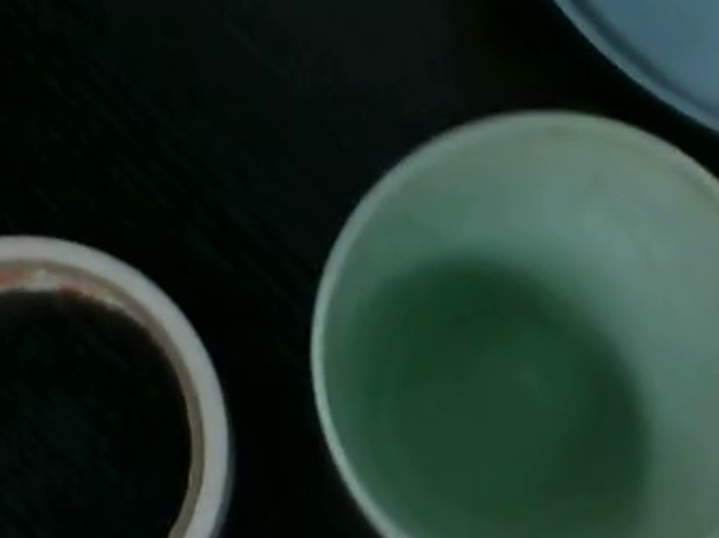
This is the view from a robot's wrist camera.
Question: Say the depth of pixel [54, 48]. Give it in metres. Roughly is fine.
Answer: About 0.32 m.

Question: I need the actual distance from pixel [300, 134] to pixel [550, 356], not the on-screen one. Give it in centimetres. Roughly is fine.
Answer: Around 8 cm, point to point.

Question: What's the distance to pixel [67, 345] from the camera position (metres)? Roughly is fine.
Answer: 0.30 m or so.

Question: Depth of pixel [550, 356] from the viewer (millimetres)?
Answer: Depth: 298 mm.

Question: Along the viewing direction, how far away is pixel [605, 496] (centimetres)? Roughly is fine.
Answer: Somewhere near 29 cm.

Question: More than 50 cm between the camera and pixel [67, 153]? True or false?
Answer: false

